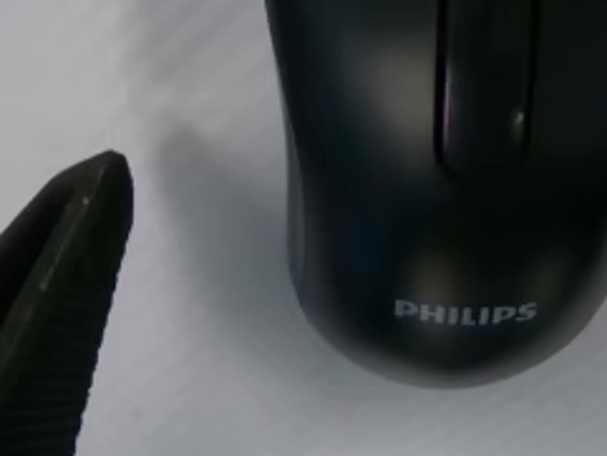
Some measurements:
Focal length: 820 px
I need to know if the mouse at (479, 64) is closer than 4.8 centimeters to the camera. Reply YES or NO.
NO

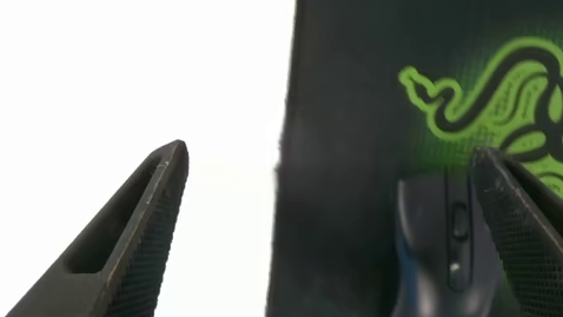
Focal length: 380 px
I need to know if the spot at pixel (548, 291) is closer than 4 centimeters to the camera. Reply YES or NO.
NO

